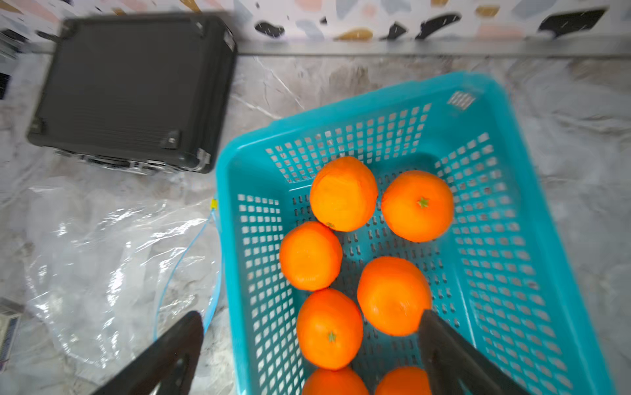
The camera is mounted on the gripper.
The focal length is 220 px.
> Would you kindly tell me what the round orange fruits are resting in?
A teal plastic basket.
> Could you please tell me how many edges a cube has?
Twelve edges.
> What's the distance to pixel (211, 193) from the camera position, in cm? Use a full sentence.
Pixel (211, 193) appears at a camera distance of 33.8cm.
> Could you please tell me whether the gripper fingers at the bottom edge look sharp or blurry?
They look blurry.
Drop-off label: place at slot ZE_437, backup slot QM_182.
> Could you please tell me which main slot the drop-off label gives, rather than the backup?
The main slot given is ZE_437.
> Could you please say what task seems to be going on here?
The gripper seems to be picking up or placing round orange fruit.
